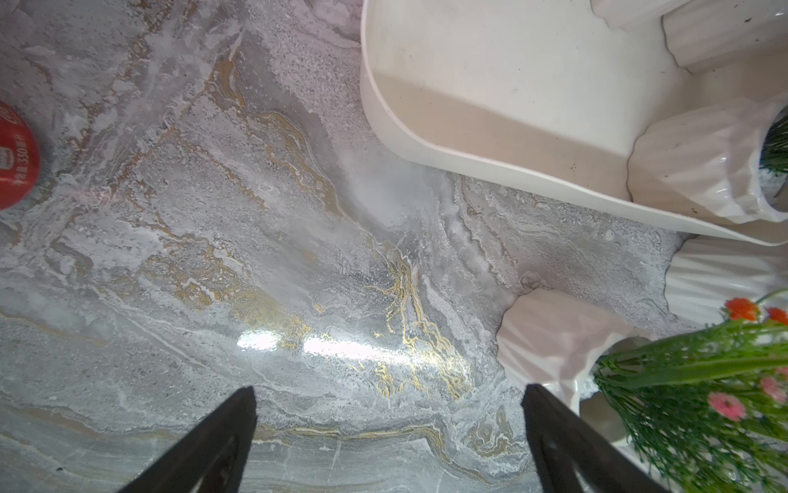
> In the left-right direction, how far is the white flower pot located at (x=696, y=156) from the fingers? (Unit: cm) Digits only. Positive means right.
23.4
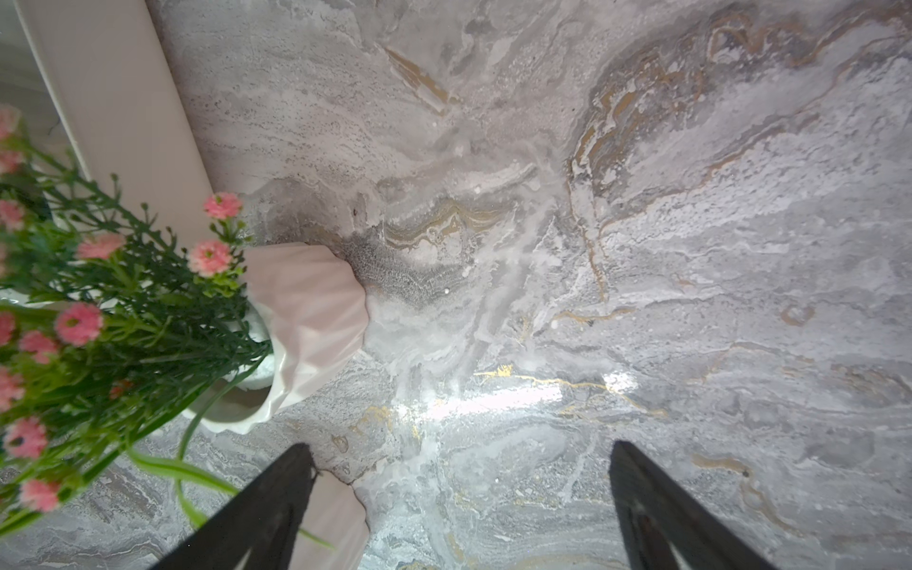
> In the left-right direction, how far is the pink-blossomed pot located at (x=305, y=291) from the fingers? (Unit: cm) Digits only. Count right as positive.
-8.2
